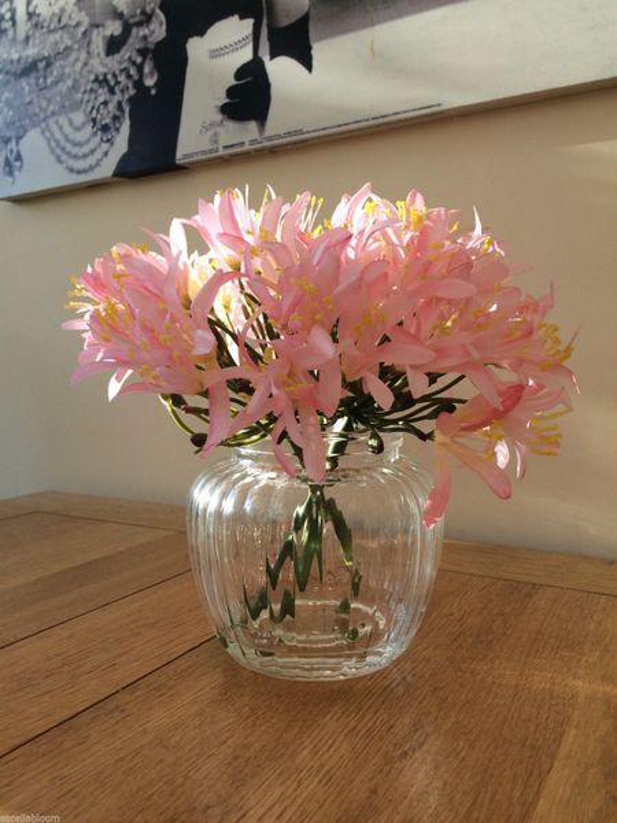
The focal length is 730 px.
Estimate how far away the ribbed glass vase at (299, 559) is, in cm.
52.9
